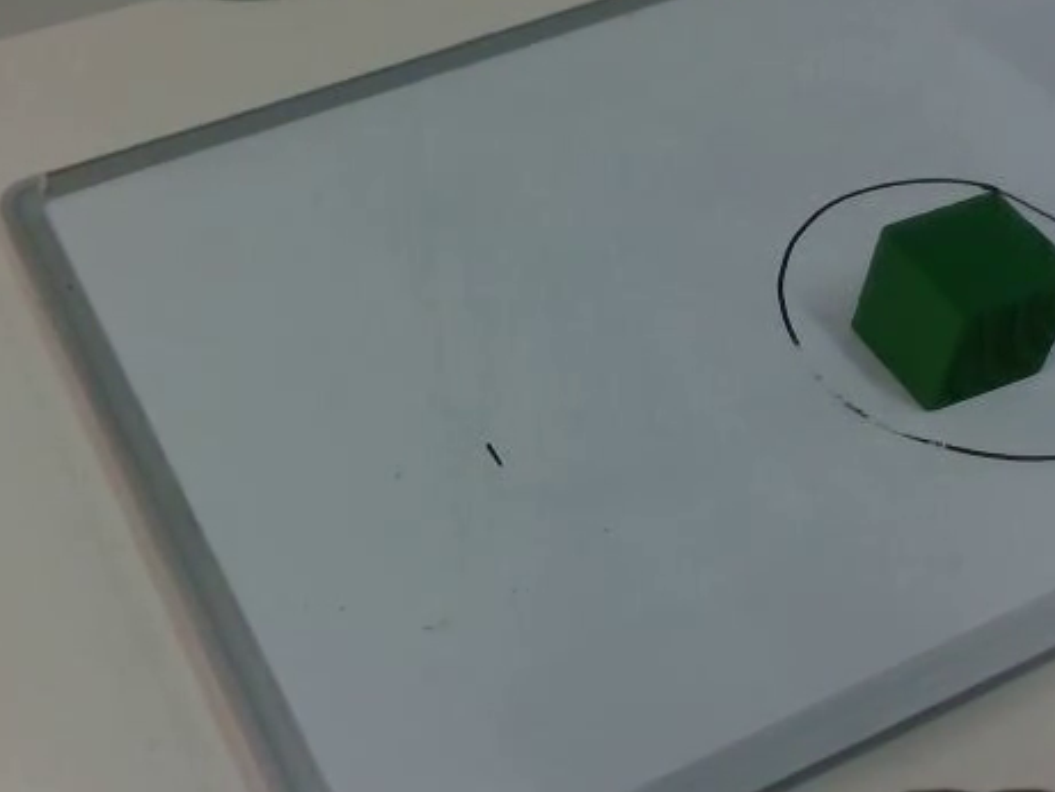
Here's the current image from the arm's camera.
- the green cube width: 7.7 centimeters
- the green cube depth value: 47.2 centimeters
